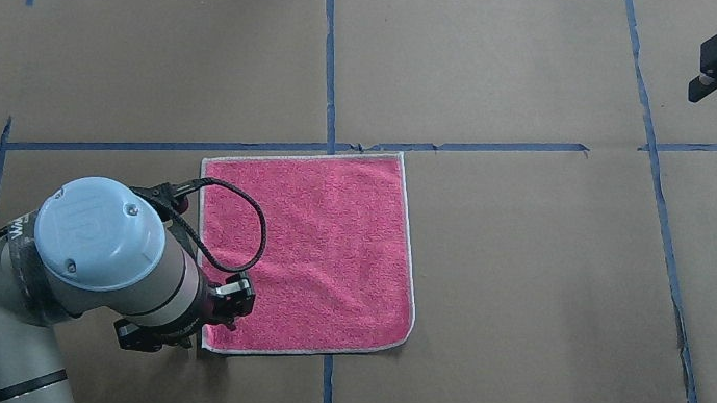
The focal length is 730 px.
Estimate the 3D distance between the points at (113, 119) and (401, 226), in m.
0.381
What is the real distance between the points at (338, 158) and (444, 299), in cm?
21.5
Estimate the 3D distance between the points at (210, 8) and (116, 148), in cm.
23.3
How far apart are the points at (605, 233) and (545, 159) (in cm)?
11.4
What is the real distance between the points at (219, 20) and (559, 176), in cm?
48.5
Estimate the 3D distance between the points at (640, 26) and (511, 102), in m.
0.213
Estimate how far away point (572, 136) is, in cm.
90.1
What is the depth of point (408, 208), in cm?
86.8
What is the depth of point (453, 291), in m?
0.832
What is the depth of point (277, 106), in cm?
91.9
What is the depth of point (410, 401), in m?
0.791
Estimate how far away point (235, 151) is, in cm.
89.7
